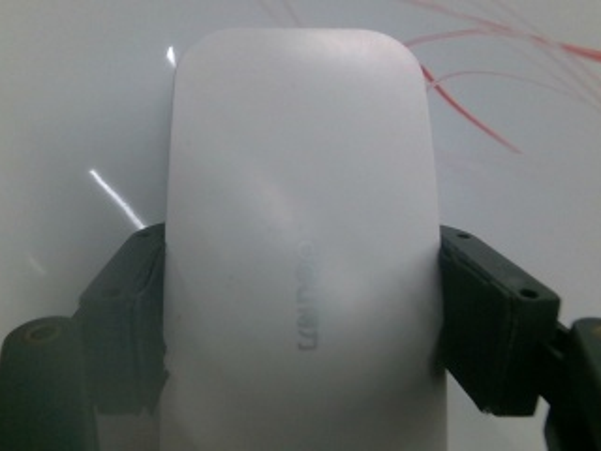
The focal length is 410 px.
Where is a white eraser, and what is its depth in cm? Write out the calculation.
Location: (303, 288)
Edge pixels: (168, 240), (438, 240)
Size in the image = 438 - 168 = 270 px
Actual size ~ 5.9 cm
Distance = focal length * actual size / size in the image = 410 * 5.9 / 270 = 9.0 cm
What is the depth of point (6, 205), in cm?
11.8
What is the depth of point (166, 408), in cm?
8.6
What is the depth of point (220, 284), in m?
0.086
